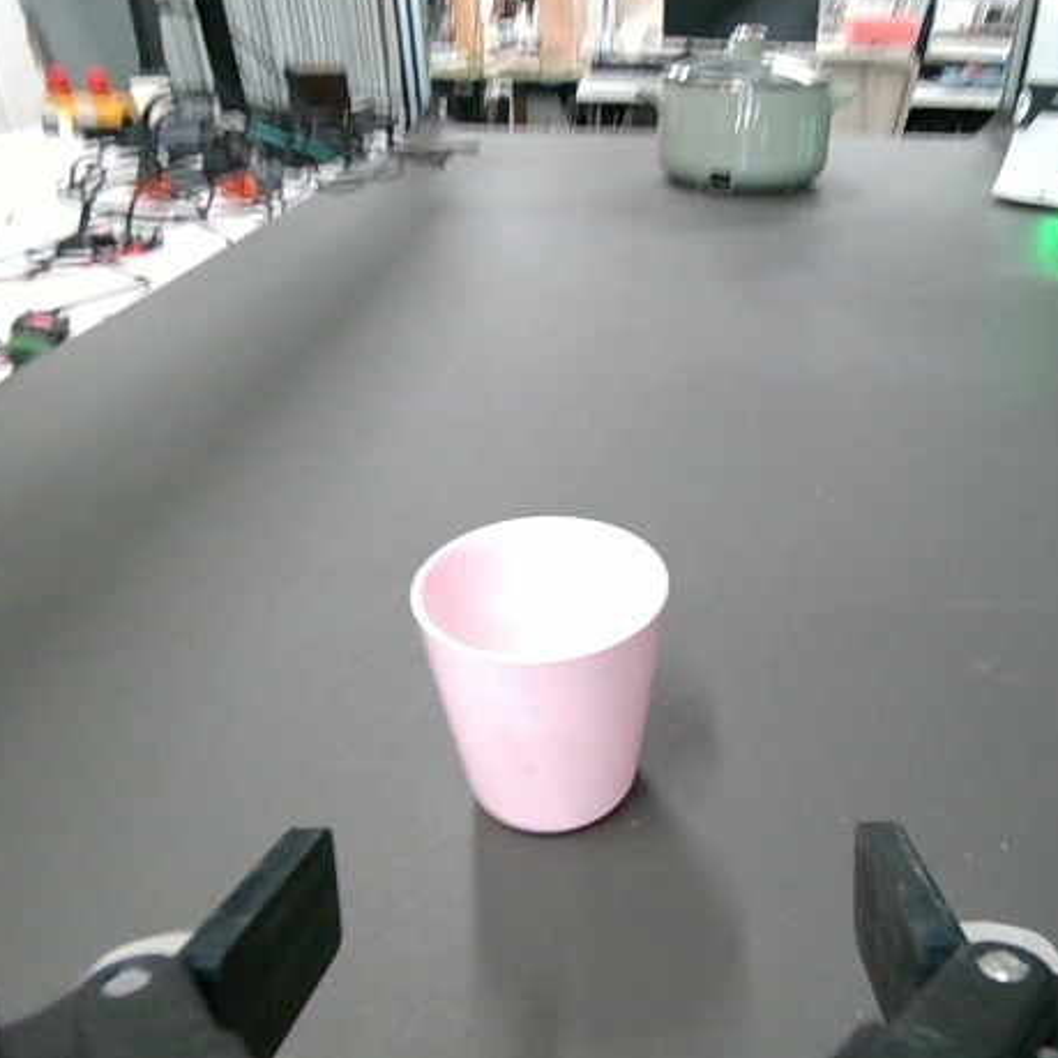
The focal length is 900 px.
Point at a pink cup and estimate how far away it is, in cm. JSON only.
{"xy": [540, 609], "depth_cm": 30.6}
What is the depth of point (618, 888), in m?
0.27
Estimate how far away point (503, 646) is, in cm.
30.5
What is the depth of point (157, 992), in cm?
10.5
